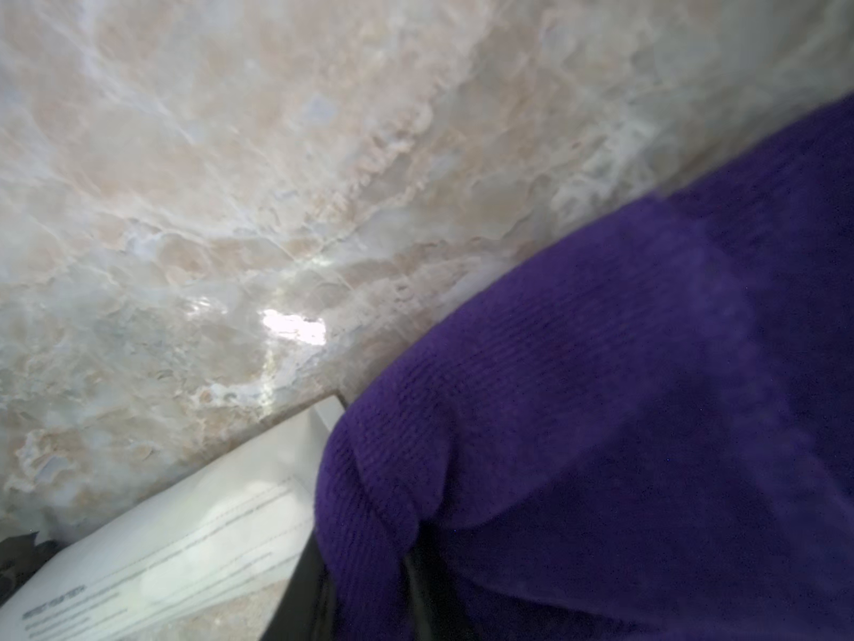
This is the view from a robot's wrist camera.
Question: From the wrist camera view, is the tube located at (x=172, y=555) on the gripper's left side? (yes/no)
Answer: Yes

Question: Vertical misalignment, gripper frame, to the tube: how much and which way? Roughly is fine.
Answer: Down: 2 centimeters

